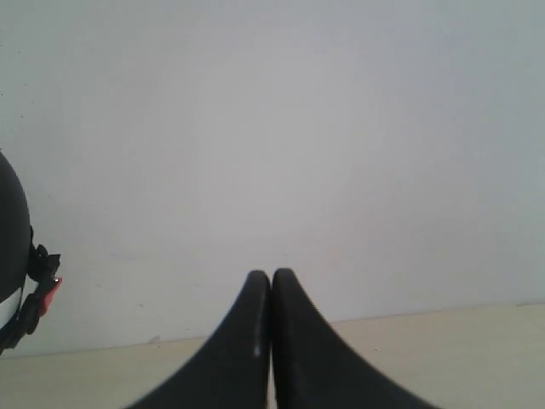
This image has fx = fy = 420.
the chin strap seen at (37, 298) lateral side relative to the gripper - left
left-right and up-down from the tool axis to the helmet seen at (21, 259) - left by 18.9 centimeters and down by 9.3 centimeters
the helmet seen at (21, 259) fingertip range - 28.1 centimeters
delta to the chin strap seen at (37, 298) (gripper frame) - left by 18.7 centimeters, down by 13.3 centimeters and forward by 19.1 centimeters
